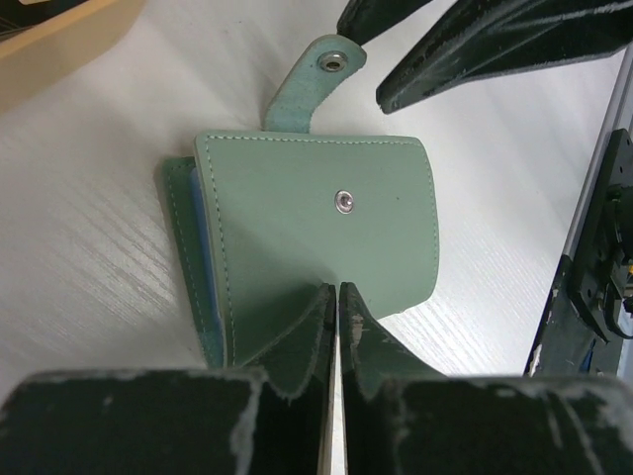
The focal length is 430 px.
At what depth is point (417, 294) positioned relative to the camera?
18.4cm

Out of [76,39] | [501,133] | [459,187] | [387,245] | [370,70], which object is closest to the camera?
[76,39]

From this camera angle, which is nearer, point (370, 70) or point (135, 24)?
point (135, 24)

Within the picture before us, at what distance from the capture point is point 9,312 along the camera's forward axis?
0.380ft

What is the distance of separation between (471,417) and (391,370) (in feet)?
0.152

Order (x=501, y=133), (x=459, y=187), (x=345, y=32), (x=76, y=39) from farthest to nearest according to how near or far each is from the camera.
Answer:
(x=501, y=133) → (x=459, y=187) → (x=345, y=32) → (x=76, y=39)

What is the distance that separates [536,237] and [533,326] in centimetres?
6.0

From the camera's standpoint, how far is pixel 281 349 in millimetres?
88

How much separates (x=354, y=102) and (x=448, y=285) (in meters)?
0.105

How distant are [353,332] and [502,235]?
0.639 feet

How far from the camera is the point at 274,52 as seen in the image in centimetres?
17.3

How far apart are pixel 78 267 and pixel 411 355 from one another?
0.098 metres

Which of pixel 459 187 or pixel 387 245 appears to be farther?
pixel 459 187

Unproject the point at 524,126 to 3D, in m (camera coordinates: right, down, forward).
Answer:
(0.144, -0.077, 0.287)

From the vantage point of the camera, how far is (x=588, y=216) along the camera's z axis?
0.326 metres

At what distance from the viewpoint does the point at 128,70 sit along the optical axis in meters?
0.139

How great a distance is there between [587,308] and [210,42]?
30.0 cm

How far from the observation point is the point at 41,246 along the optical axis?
12.1 centimetres

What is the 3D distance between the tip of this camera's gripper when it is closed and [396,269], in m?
0.035

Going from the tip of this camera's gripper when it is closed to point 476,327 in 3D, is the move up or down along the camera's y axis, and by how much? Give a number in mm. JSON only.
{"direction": "down", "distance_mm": 31}

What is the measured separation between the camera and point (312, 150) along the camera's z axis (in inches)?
6.03

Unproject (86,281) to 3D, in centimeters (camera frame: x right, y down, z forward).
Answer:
(-6.6, 1.3, 12.7)

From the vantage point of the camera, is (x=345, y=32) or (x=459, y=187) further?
(x=459, y=187)

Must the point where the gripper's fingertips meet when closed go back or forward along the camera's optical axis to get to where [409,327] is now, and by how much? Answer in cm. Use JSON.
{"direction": "forward", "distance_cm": 5.3}

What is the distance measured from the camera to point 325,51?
5.38 inches

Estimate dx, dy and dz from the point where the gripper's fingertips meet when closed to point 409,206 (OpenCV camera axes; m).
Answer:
(0.032, -0.032, 0.030)

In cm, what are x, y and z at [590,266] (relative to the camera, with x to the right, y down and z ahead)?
(20.5, 2.2, 30.4)
